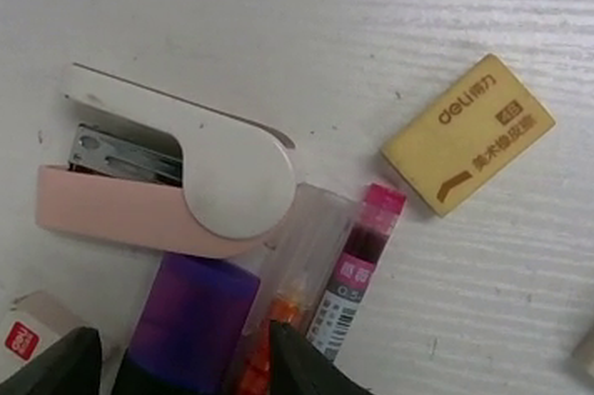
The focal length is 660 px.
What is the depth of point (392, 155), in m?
0.155
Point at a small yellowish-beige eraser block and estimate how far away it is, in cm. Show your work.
Pixel: (488, 119)
Opposite edges: (412, 184), (524, 87)
Apparent size = sqrt((524 - 412)^2 + (184 - 87)^2) = 148 px
True size: about 3.2 cm
Depth = focal length * true size / apparent size = 660 * 3.2 / 148 = 14.3 cm
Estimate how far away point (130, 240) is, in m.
0.160
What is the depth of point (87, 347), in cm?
12.8
